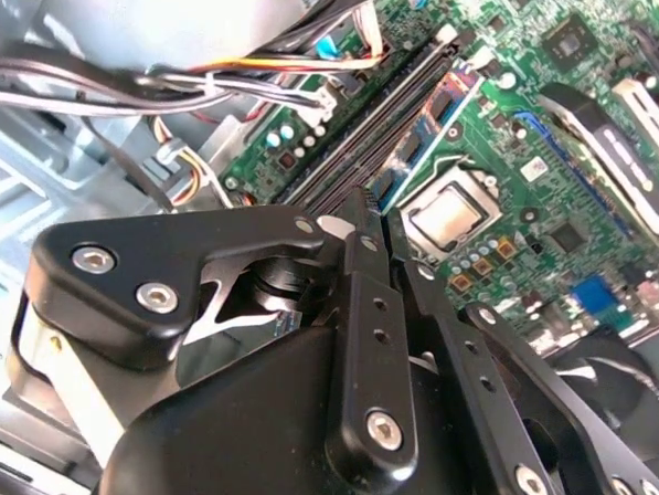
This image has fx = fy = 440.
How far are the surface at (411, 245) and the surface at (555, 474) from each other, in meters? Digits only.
0.205
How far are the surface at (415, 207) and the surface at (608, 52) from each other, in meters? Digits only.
0.130
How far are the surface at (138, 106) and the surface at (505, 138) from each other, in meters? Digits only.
0.195
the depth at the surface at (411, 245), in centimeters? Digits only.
28.9
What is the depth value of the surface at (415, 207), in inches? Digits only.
10.7
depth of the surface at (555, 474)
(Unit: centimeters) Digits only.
8.9
